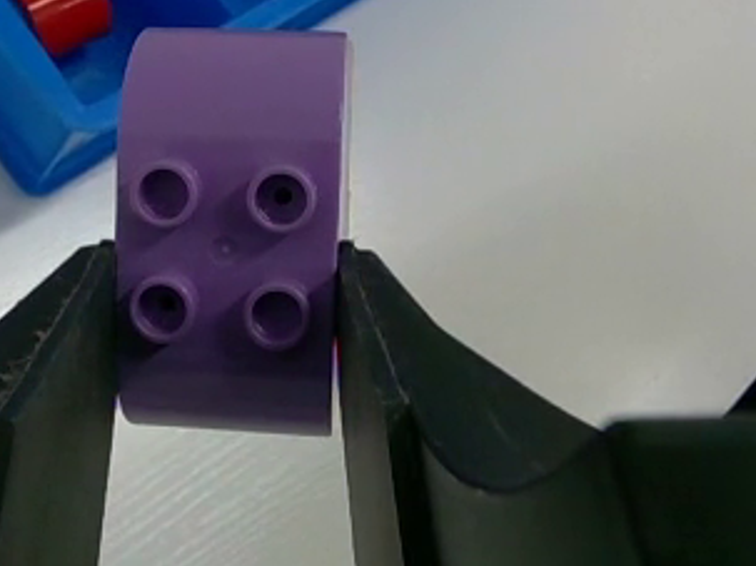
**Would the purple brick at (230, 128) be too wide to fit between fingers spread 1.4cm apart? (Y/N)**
Y

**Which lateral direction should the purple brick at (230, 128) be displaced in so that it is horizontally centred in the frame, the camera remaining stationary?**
right

